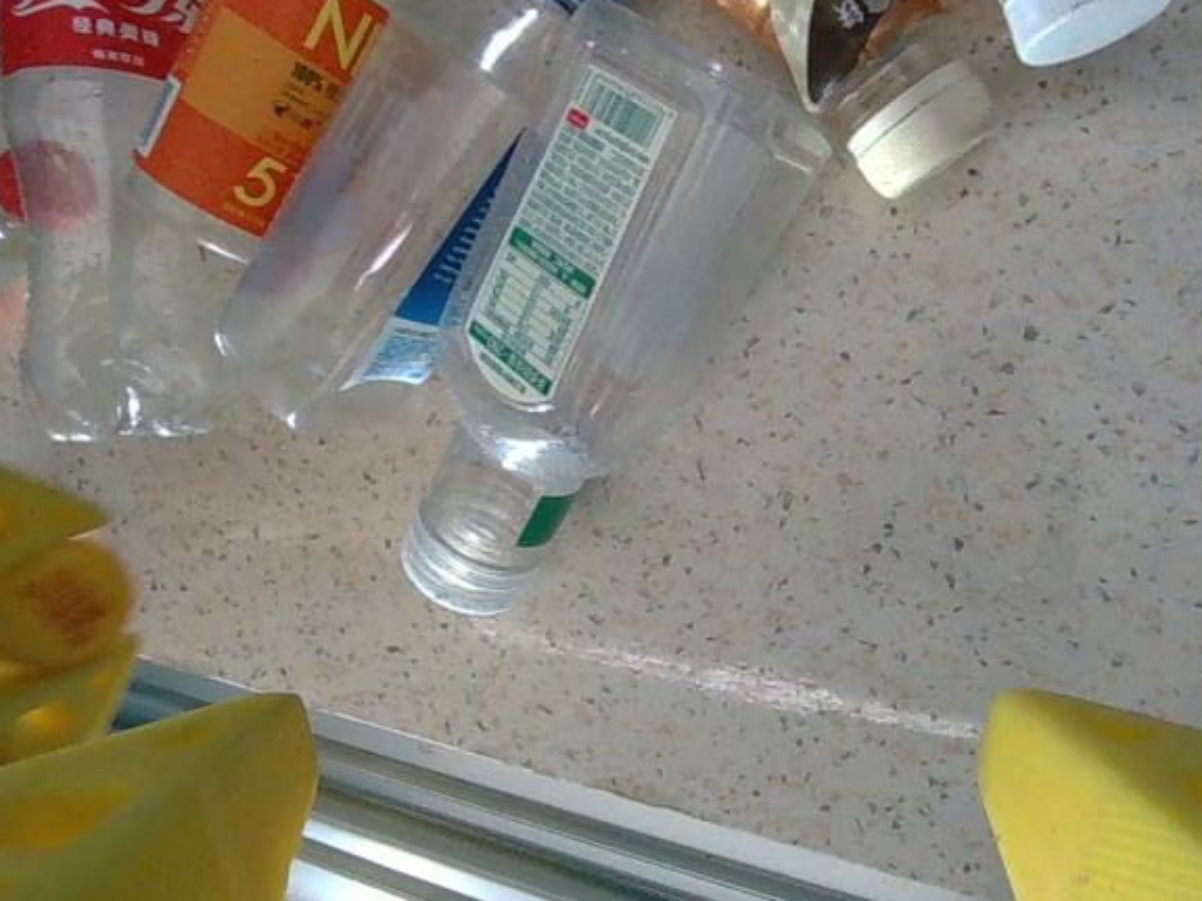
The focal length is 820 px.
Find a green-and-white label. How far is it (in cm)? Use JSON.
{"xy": [584, 191], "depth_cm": 18.0}
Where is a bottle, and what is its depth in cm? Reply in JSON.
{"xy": [663, 168], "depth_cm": 17.1}
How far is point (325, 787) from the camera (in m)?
0.31
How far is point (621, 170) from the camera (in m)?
0.17
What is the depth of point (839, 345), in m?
0.22
